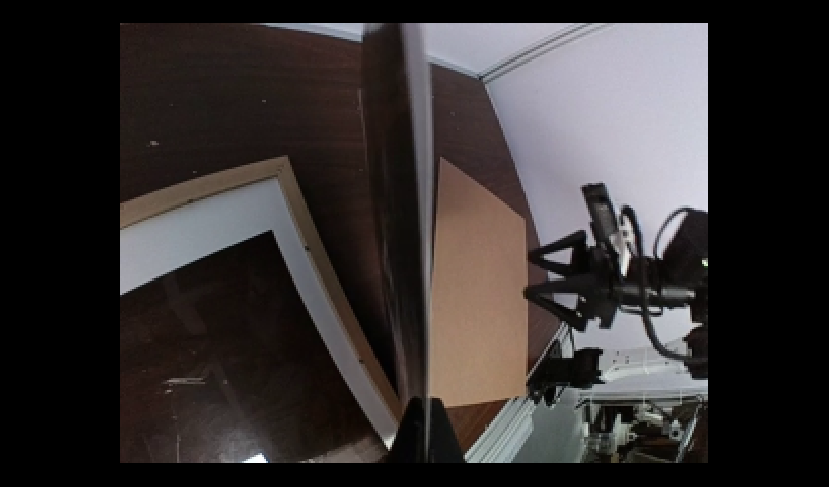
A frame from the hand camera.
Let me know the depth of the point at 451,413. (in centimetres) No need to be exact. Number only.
42
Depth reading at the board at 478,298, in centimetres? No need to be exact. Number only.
52
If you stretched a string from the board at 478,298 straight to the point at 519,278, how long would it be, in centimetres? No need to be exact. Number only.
17
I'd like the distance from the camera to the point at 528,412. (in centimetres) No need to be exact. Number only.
58
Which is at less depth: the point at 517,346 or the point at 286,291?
point at 286,291
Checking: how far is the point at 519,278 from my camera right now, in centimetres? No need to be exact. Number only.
64
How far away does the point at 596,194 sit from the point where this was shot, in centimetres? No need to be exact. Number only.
25
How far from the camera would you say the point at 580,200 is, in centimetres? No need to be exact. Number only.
72
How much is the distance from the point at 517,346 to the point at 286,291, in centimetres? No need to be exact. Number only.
47
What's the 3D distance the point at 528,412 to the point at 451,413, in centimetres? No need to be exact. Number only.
27
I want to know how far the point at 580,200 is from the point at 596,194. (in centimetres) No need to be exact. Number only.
53
